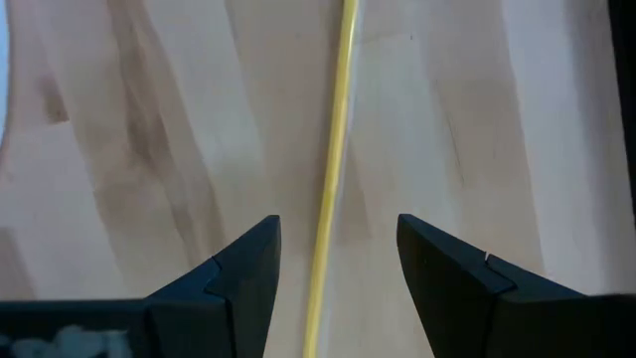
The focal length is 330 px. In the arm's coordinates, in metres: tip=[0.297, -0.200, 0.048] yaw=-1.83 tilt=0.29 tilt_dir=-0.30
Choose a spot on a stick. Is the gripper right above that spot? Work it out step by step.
Stick: at (334, 158)
Going straight down, the gripper lands at: (335, 206)
Gap right in the picture ≈ -0.001 m
Gap up in the picture ≈ 0.024 m
Picture right, in the arm's axes = (cos(yaw), sin(yaw)) = (cos(-1.83), sin(-1.83)) = (-0.256, -0.967)
Picture up, in the arm's axes = (-sin(yaw), cos(yaw)) = (0.967, -0.256)
Move = gap right × picture right + gap up × picture up = -0.001 × (-0.256, -0.967) + 0.024 × (0.967, -0.256) = (0.023, -0.005) m
New position = tip + move = (0.297, -0.200) + (0.023, -0.005) = (0.320, -0.205) m
Length of the move = √(0.023² + (-0.005)²) = 0.024 m
Lined up (within 0.02 m)? 0.024 ≥ 0.02, so no
